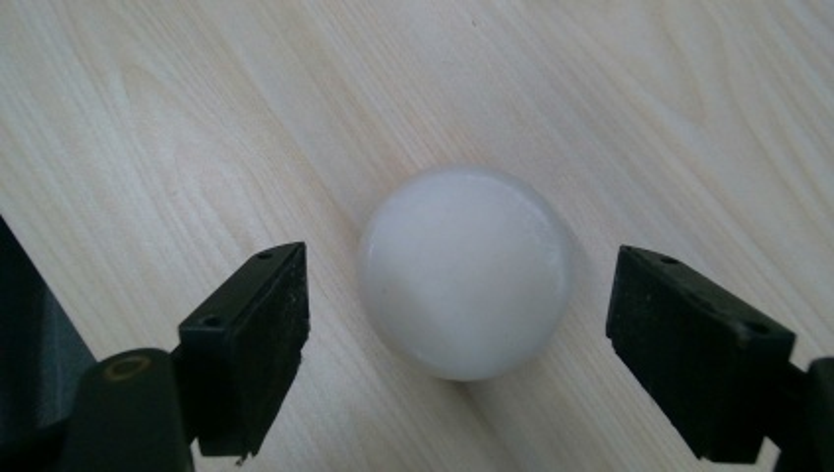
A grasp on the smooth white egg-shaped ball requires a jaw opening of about 61 millimeters.
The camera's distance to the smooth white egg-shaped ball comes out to 123 millimeters.
